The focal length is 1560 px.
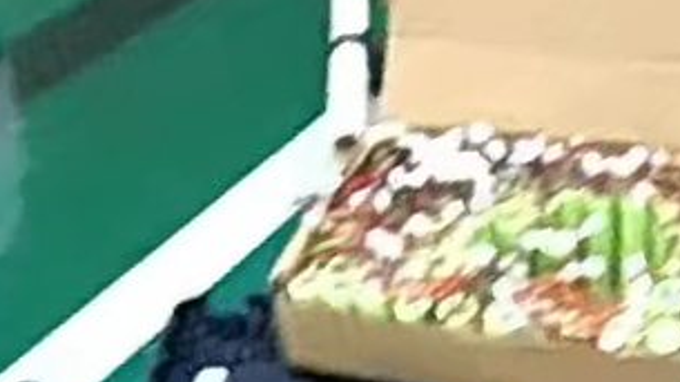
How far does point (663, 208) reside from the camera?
63.5 cm

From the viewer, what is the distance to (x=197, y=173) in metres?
1.227

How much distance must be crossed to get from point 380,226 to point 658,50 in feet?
0.616

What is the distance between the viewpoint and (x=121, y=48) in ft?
3.987

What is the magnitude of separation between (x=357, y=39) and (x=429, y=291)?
0.309 m

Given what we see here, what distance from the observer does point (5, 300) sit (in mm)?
1230

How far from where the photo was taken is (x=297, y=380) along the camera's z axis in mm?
619

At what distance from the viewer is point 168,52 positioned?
120.5 cm

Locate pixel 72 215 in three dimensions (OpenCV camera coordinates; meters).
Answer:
(-0.210, 0.019, 1.237)

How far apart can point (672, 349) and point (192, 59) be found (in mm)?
706

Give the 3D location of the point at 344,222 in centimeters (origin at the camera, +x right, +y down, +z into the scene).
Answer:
(0.2, 1.3, 64.1)

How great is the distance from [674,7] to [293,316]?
24.5cm

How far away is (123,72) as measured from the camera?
122.0 centimetres

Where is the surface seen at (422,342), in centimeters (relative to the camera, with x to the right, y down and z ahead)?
(3.1, 5.7, 59.1)

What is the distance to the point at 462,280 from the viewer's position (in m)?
0.592

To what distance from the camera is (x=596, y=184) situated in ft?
2.164
